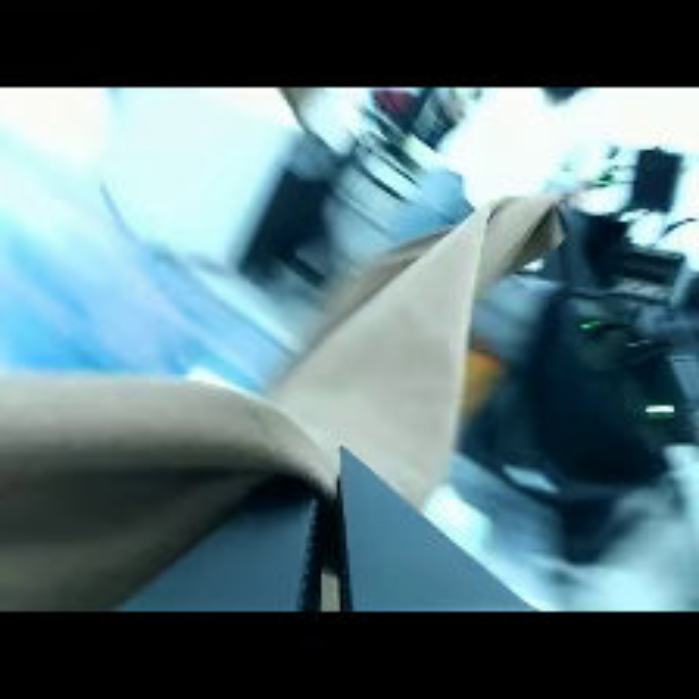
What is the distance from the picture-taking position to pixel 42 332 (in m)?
0.95

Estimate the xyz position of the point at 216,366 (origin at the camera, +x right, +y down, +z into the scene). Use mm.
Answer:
(-162, 8, 1116)

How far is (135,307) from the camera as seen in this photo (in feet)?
3.63

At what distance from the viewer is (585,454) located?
5.407ft

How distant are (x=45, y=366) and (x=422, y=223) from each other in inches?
56.22

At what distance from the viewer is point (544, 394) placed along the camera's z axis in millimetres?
1705

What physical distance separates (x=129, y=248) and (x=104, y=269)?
0.309ft

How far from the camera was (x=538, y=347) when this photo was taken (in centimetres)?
171.5

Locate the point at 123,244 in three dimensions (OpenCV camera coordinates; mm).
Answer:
(-328, -189, 1214)

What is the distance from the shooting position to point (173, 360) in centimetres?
106.1

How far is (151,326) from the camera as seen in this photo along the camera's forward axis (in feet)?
3.60

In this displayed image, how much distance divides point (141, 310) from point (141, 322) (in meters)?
0.03

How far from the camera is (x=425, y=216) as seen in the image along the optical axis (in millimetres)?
2135

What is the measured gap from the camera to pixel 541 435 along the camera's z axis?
5.627ft

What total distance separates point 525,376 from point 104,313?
104.3cm

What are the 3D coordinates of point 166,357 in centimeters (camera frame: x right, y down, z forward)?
(-22.4, -0.6, 105.9)
